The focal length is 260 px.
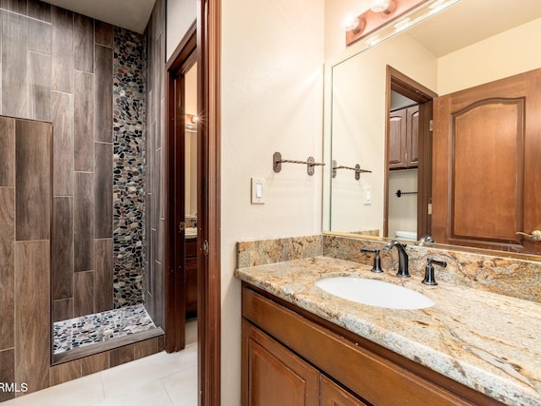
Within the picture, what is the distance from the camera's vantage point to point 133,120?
267 cm

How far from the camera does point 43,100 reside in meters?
2.21

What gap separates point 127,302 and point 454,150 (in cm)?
300

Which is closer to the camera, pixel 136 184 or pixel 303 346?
pixel 303 346

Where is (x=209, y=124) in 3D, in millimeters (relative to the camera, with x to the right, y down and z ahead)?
(-265, -341, 1119)

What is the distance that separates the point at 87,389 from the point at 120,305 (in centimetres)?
108

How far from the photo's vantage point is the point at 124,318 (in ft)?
7.82

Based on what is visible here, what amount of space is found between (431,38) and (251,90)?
0.79 meters

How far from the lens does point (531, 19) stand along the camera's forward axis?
0.87 m

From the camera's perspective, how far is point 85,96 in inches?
94.5

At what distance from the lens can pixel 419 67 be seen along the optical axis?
117 centimetres

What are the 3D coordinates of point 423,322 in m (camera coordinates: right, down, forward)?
(0.39, 0.31, 0.68)

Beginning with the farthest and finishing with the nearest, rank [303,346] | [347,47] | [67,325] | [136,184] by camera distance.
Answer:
1. [136,184]
2. [67,325]
3. [347,47]
4. [303,346]

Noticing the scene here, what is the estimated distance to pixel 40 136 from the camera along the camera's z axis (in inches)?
59.9

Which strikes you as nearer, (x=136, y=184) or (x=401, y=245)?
(x=401, y=245)

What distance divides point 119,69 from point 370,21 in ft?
7.95

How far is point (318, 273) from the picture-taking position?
1.14m

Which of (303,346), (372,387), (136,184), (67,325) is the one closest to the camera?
(372,387)

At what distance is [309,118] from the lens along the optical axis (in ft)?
4.75

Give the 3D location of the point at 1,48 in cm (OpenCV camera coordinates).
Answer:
(-218, -126, 205)

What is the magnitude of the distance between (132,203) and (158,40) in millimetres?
1549

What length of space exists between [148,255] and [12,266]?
1.11m

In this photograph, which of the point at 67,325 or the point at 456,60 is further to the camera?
the point at 67,325
